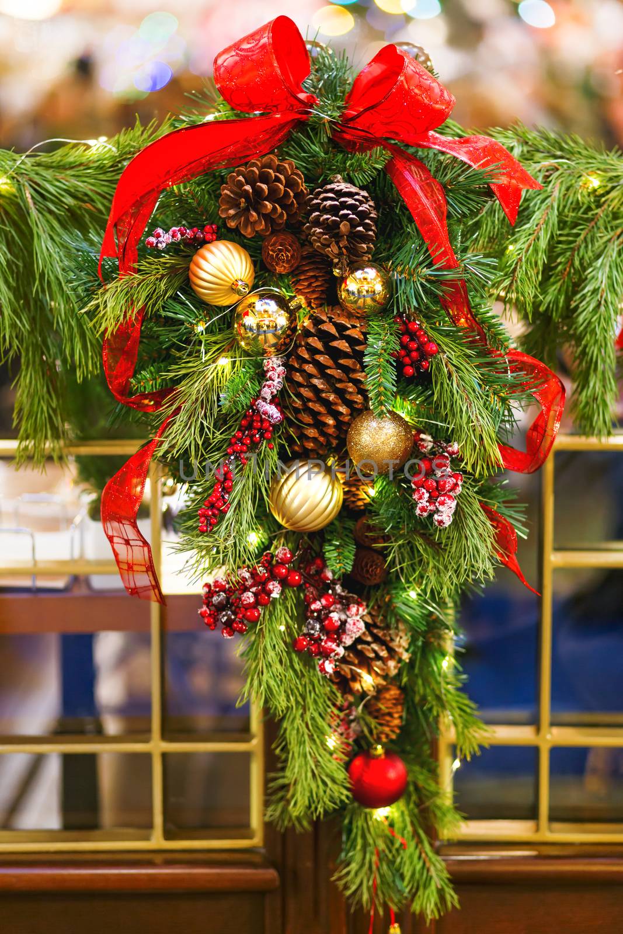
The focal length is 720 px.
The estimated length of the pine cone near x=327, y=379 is 5.2 inches.
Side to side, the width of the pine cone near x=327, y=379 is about 2.6 inches.
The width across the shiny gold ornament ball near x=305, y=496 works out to 2.7 inches.
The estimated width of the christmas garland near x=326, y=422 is 16.4 inches.
